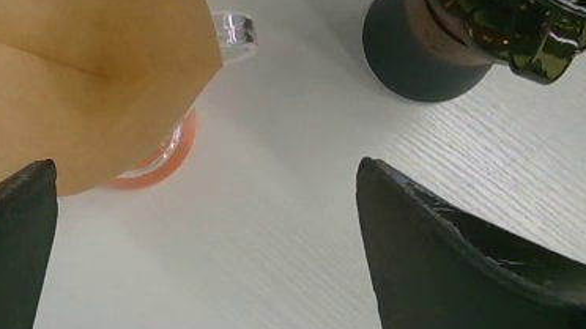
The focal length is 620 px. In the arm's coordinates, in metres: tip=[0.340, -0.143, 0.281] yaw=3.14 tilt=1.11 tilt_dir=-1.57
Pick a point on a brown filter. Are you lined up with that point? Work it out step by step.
Brown filter: at (38, 30)
Where the gripper would land if lowered straight down: (219, 215)
Error right in the picture ≈ -0.065 m
Error up in the picture ≈ 0.063 m
Picture right, in the arm's axes = (cos(yaw), sin(yaw)) = (cos(3.14), sin(3.14)) = (-1.000, 0.002)
Picture up, in the arm's axes = (-sin(yaw), cos(yaw)) = (-0.002, -1.000)
Move = error right × picture right + error up × picture up = -0.065 × (-1.000, 0.002) + 0.063 × (-0.002, -1.000) = (0.065, -0.063) m
New position = tip + move = (0.340, -0.143) + (0.065, -0.063) = (0.405, -0.206) m
Distance to move = √(0.065² + (-0.063)²) = 0.091 m
Lined up (within 0.02 m)? 0.091 ≥ 0.02, so no
